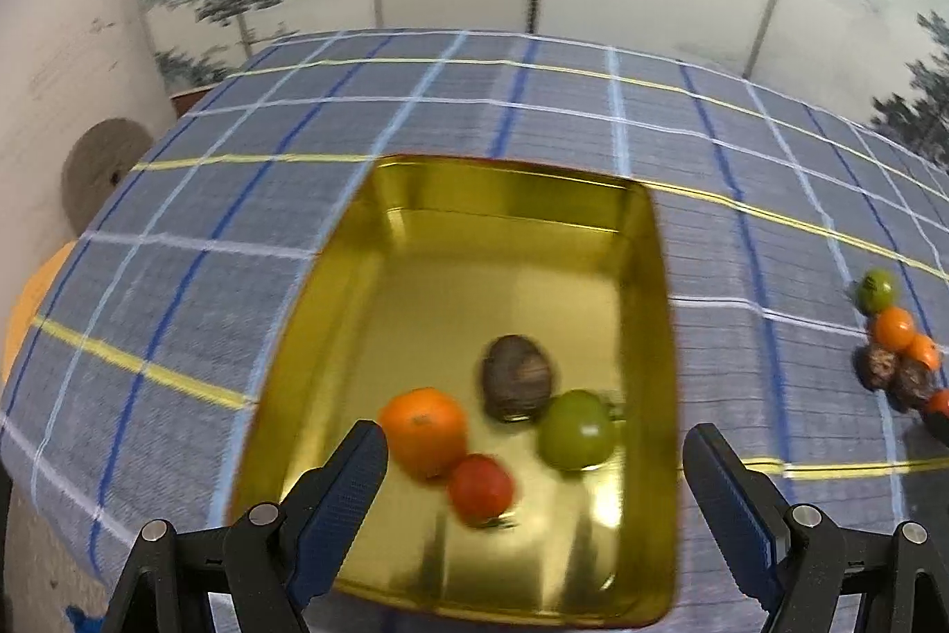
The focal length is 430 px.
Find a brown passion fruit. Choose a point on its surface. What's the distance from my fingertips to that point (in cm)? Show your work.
Where the fingertips would meet: pixel (532, 420), depth ≈ 13.1 cm
Brown passion fruit: pixel (517, 375), depth ≈ 19.3 cm
Ahead = object depth - fingertip depth = 19.3 - 13.1 = 6.2 cm
Right of the fingertips ≈ -0.7 cm
Down from the fingertips ≈ -0.5 cm
Total distance = √(ahead² + right² + down²) = √(6.2² + (-0.7)² + (-0.5)²) = 6.3 cm
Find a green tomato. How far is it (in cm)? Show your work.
Pixel: (577, 429)
Opposite edges: (558, 471), (599, 393)
Size in pixels = √((599 - 558)² + (471 - 393)²) = 88 px
True size ≈ 4.0 cm
Distance = focal length × true size / size in pixels = 430 × 4.0 / 88 = 19.5 cm
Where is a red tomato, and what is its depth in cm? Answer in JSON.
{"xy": [481, 486], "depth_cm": 16.3}
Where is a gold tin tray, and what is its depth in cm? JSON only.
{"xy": [660, 325], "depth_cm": 20.7}
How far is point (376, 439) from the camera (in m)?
0.102
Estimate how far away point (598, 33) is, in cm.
77.6
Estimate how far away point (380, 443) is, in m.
0.103
